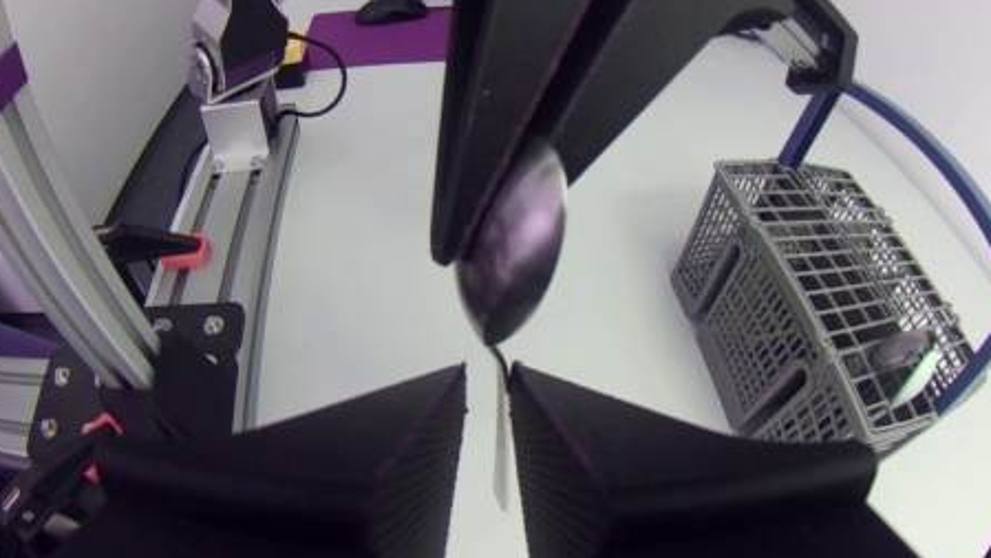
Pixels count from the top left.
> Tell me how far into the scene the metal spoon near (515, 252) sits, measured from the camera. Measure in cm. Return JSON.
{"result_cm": 8}
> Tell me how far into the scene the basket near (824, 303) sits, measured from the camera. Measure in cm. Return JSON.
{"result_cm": 24}
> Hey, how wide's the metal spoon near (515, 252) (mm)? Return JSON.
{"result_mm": 14}
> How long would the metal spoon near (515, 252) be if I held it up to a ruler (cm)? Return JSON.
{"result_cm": 3}
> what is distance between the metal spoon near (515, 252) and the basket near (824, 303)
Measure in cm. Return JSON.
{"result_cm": 25}
